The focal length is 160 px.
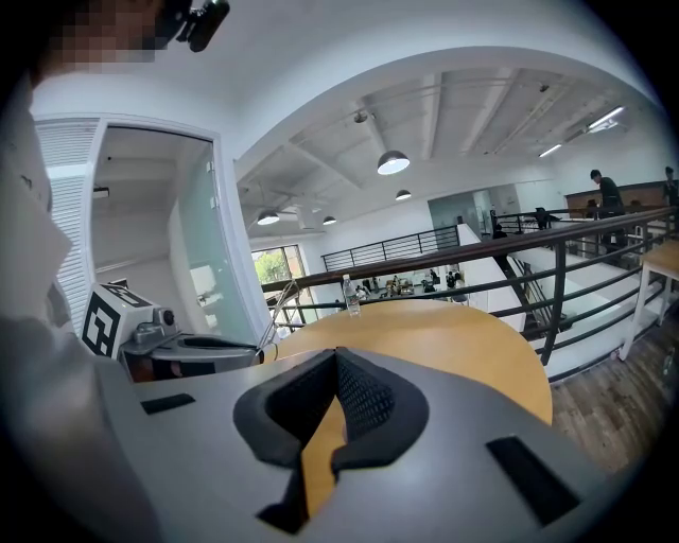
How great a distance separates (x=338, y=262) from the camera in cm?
643.4

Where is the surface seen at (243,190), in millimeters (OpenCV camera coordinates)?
(-2390, -1894, 3420)

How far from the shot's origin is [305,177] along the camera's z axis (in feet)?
14.156

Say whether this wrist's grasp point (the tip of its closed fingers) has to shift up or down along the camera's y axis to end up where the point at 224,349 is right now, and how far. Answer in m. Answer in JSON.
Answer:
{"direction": "down", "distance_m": 0.031}

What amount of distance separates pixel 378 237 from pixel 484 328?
579.9 centimetres

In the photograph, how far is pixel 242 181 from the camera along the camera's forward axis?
3.219 metres

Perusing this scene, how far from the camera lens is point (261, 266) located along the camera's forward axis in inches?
203.26

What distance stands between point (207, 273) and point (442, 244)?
665.5cm

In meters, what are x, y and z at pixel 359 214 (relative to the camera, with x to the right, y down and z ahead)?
(0.740, -2.004, 6.003)

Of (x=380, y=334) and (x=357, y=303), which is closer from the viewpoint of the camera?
(x=380, y=334)

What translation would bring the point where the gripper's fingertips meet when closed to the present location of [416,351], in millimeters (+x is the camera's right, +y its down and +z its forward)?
(257, 225, 354)

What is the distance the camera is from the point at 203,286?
119.9cm

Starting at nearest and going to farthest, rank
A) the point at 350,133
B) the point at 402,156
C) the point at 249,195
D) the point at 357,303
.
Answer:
the point at 357,303 < the point at 402,156 < the point at 350,133 < the point at 249,195

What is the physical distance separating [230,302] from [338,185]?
5.294m

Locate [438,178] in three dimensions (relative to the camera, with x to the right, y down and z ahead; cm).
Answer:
(353.3, -315.1, 480.1)

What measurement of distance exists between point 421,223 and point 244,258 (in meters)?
6.007

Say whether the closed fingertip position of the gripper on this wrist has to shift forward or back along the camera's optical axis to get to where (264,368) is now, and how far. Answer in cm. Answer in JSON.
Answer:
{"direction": "back", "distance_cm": 3.6}

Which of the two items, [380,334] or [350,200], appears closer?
[380,334]

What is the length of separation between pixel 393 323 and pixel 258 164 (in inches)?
154.52

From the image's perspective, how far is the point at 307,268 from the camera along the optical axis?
20.457ft

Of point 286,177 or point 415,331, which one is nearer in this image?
point 415,331

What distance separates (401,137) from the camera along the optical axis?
348.0 centimetres

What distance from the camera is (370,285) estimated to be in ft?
19.265

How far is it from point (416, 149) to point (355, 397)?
600.5cm

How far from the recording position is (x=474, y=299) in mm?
3478

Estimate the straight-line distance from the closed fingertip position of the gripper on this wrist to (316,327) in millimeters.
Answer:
786

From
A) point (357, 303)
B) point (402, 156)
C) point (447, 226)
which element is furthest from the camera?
point (447, 226)
